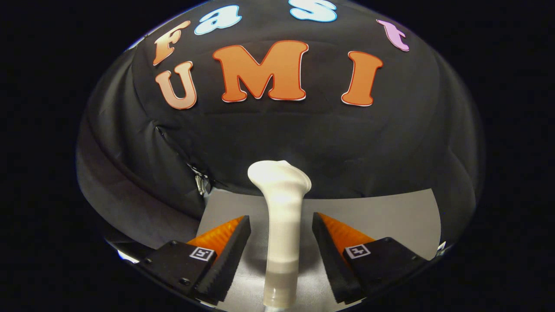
(1) The white steamer at [281, 216] is how far from the camera (m)?
Solution: 0.169 meters
(2) Ranking pixel [296, 103] and pixel [366, 253] by distance from the camera, which comes out farther?
Solution: pixel [296, 103]
(3) How far is it from the white steamer at [281, 216] over to pixel [273, 151] (m)?
Solution: 0.638 meters
(4) Depth reading at pixel [268, 98] (m)?
Solution: 0.576 meters
(5) How far back from the lens is pixel [273, 151] (m)?
Solution: 0.789 meters
(6) Could you tell me how far apart pixel [268, 98] and pixel [177, 168] really are (m)?
Solution: 0.734 meters
